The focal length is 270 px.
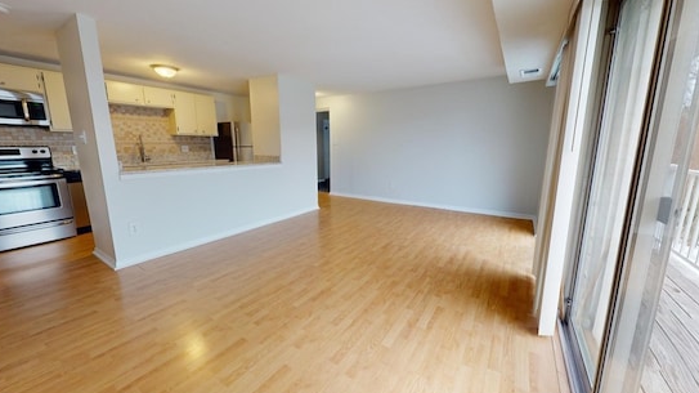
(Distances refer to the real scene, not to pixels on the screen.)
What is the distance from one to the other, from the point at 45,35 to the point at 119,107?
179cm

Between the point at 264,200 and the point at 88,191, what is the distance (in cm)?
191

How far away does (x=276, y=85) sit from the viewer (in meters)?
4.10

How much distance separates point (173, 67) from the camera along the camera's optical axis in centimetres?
367

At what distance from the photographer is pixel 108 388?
1.39 meters

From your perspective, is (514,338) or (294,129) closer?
(514,338)

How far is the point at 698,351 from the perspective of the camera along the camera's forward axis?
749 mm

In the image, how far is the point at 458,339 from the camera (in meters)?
1.72

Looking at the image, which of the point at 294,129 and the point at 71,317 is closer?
the point at 71,317

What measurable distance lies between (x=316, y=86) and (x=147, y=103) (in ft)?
8.94

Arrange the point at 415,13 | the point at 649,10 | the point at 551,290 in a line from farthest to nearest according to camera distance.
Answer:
the point at 415,13 → the point at 551,290 → the point at 649,10

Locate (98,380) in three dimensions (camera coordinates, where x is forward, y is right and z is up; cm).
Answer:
(143, -128, -94)

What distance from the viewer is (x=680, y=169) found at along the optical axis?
0.69 metres

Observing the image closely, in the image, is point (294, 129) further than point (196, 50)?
Yes

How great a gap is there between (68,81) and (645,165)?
405 cm

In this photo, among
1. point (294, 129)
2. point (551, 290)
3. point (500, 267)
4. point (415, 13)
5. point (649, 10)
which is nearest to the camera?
point (649, 10)

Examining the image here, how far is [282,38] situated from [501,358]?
3.13 metres

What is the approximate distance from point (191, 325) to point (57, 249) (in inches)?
105

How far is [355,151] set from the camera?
599cm

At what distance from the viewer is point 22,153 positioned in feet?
10.9

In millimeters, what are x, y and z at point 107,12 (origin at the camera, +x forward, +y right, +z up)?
(2172, -1945, 1488)

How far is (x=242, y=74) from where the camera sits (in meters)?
4.07

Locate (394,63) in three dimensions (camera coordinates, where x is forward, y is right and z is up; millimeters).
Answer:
(3538, 600, 1757)
